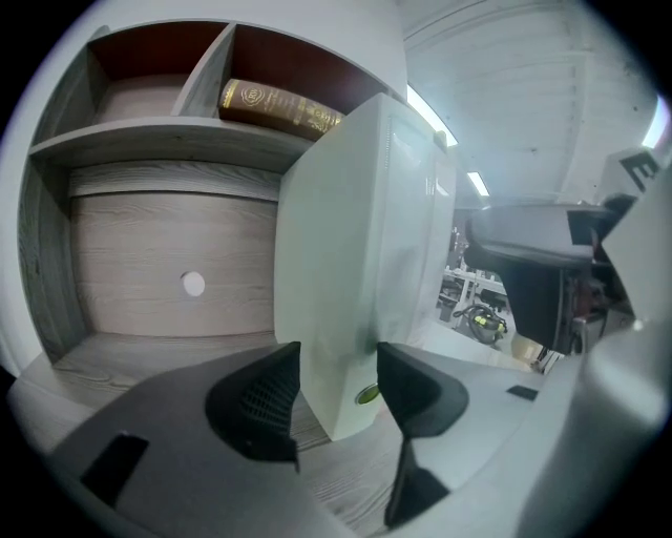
Quick one: pixel (x=477, y=220) or pixel (x=419, y=215), which is farther out from the camera? Answer: pixel (x=419, y=215)
Find the distance between pixel (x=232, y=160) and the camera. Use centimeters. Round it. Answer: 19 centimeters
need distance pixel (x=273, y=284) to pixel (x=419, y=215)
Use centimeters. Round it. Answer: 29 centimeters
How far does pixel (x=273, y=284) lie from the point of view of this shot? Use centimeters. Round it. Answer: 31 centimeters
What's the camera's distance to pixel (x=277, y=195)? Use centimeters. Round it. Answer: 27 centimeters
Need depth of pixel (x=378, y=227) from the camera. Use centimeters. Round it. Answer: 9 centimeters
